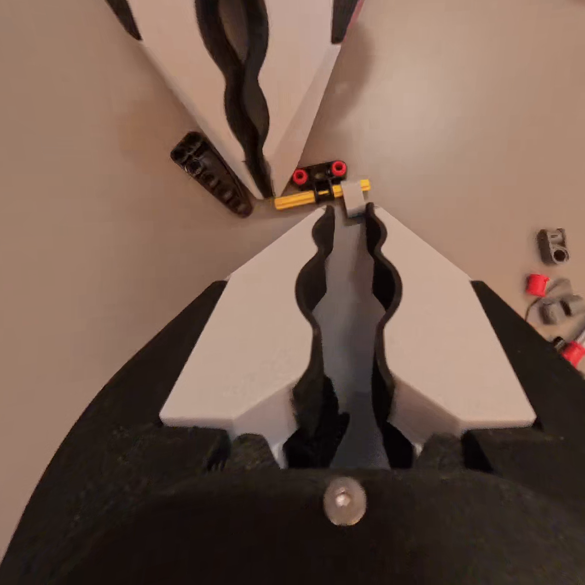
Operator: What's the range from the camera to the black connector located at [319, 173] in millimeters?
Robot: In camera coordinates, the black connector located at [319, 173] has a depth of 149 mm.
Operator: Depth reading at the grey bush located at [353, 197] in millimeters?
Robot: The grey bush located at [353, 197] is at a depth of 145 mm.
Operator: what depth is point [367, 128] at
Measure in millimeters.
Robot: From where the picture was taken, point [367, 128] is about 150 mm away.
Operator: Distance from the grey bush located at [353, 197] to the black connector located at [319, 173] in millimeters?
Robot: distance from the black connector located at [319, 173] to the grey bush located at [353, 197] is roughly 18 mm
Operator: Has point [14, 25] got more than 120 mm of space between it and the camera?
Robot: Yes
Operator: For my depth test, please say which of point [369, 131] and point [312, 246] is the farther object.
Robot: In this photo, of point [369, 131] and point [312, 246], the more distant one is point [369, 131].
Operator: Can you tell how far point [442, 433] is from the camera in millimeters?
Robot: From the viewpoint of this photo, point [442, 433] is 66 mm away.
